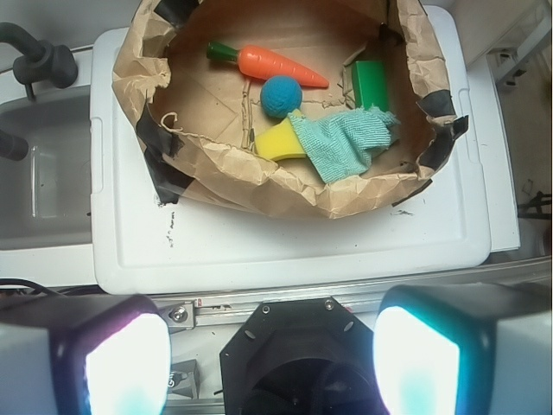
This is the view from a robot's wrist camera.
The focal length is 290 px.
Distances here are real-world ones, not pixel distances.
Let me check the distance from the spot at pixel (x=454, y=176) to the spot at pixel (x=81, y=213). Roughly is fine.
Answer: Looks like 399 millimeters.
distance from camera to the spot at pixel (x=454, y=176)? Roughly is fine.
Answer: The spot at pixel (x=454, y=176) sits about 294 millimeters away.
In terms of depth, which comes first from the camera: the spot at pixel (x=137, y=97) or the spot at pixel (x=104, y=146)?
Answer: The spot at pixel (x=137, y=97) is closest.
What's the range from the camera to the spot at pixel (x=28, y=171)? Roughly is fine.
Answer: It's roughly 299 millimeters from the lens.
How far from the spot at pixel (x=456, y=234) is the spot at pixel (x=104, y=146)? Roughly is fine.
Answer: ~384 millimeters
